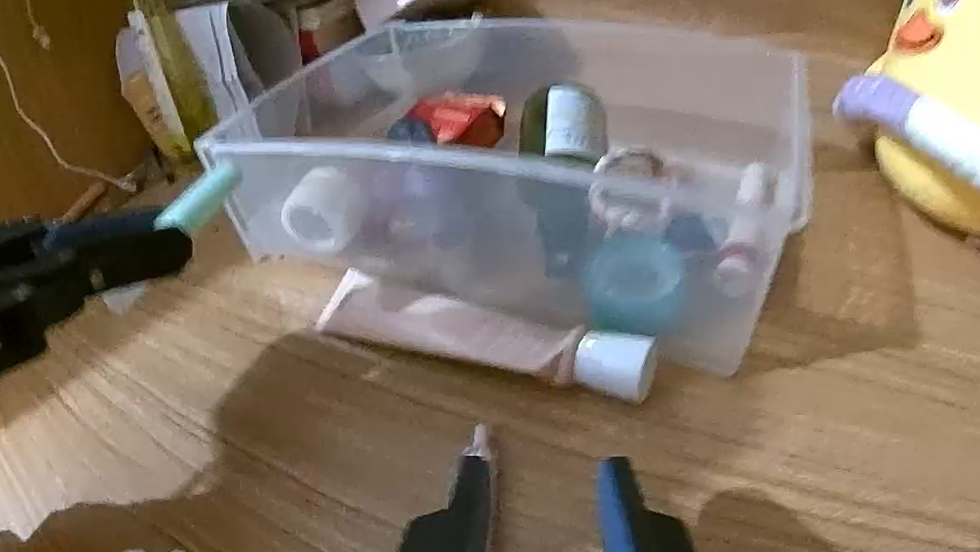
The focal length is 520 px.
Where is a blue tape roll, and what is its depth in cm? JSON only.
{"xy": [635, 275], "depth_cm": 16.0}
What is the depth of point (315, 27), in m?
0.31
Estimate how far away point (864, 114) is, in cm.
20.0
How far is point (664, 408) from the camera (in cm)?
17.4
